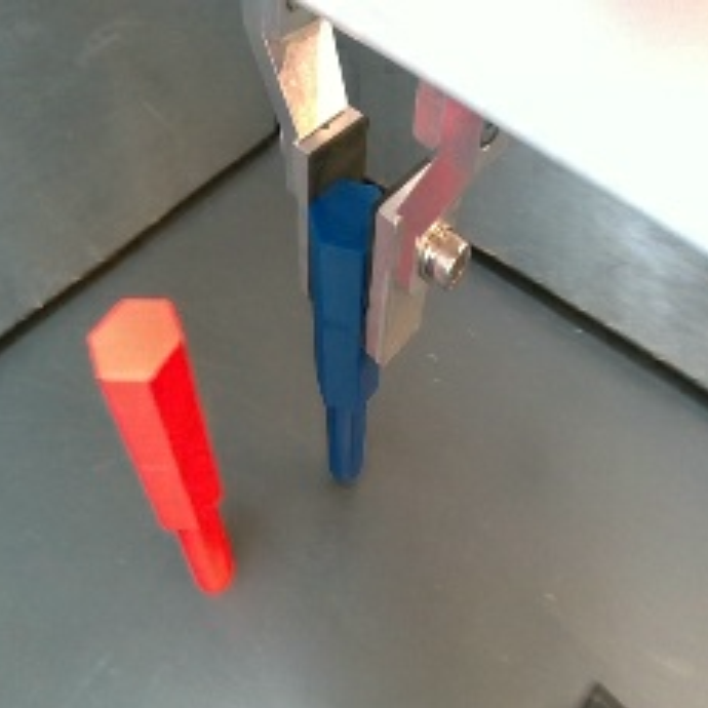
### How wide does the red stick at column 140, row 358 measure?
2.0 cm

### how long is the red stick at column 140, row 358 actually, not in the image
(A) 9.1 cm
(B) 5.6 cm
(A) 9.1 cm

